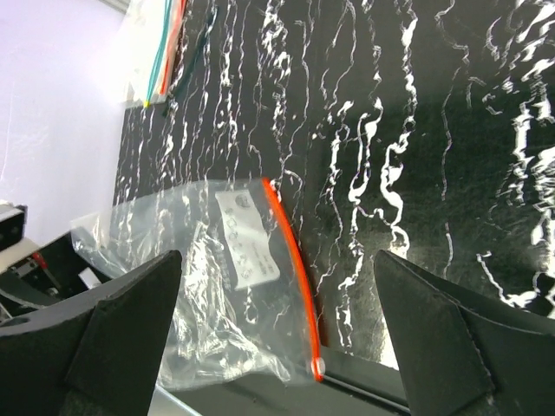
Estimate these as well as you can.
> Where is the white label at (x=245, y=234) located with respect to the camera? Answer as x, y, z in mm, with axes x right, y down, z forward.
(-50, 32, 481)
